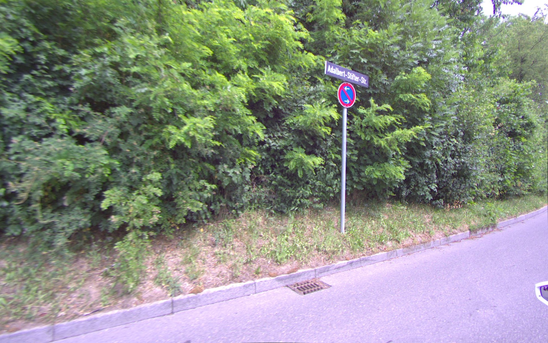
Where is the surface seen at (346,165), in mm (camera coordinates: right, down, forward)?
(1430, -167, 5724)

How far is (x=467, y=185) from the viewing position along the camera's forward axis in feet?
25.7

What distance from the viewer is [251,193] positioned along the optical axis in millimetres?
4860

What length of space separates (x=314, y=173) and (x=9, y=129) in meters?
4.57

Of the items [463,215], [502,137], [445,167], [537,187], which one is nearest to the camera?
[445,167]

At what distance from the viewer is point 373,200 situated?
655cm

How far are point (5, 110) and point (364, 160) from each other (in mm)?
5493

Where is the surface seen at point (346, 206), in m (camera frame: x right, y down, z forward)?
(1.50, 0.67, 5.97)

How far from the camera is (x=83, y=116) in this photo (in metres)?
3.17

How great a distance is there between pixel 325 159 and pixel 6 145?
179 inches

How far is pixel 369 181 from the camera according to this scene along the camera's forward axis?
600cm

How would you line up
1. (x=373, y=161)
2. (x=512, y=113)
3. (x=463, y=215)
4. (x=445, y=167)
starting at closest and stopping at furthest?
(x=373, y=161), (x=445, y=167), (x=463, y=215), (x=512, y=113)

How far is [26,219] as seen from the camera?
317 cm

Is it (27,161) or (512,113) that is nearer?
(27,161)

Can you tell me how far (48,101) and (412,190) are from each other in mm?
7320

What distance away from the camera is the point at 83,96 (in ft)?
10.5

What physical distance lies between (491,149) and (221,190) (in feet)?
31.2

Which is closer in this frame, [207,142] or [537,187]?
[207,142]

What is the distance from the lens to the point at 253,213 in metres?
4.80

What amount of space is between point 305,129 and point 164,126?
8.15 feet

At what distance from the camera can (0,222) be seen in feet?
10.2

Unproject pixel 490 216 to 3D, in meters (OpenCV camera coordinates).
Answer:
(6.18, 1.19, 8.11)

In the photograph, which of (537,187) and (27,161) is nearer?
(27,161)
